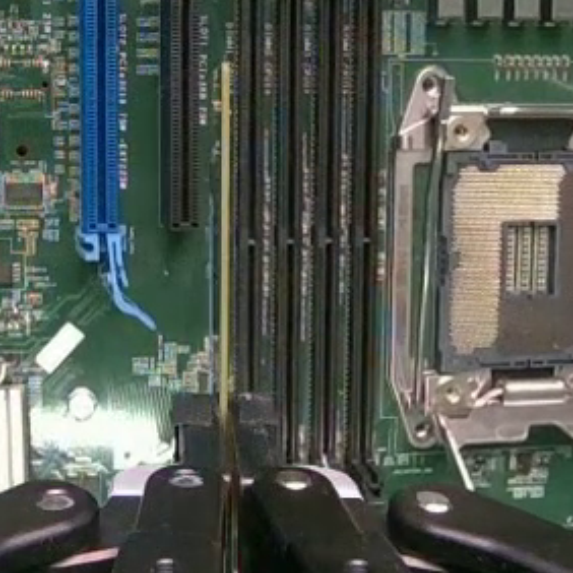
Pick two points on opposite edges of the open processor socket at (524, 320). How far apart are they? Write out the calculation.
Physical size ≈ 8.7 cm
Opposite edges: (523, 440), (526, 107)
Apparent size = √((526 − 523)² + (440 − 107)²) = 333 px
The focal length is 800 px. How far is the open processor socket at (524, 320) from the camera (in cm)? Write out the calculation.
Distance = focal length × physical size ÷ apparent size = 800 × 8.7 ÷ 333 = 20.9 cm
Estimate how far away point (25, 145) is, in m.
0.201
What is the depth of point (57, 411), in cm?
20.7
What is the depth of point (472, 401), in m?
0.212
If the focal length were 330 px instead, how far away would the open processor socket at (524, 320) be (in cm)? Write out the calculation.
Distance = focal length × physical size ÷ apparent size = 330 × 8.7 ÷ 333 = 8.6 cm
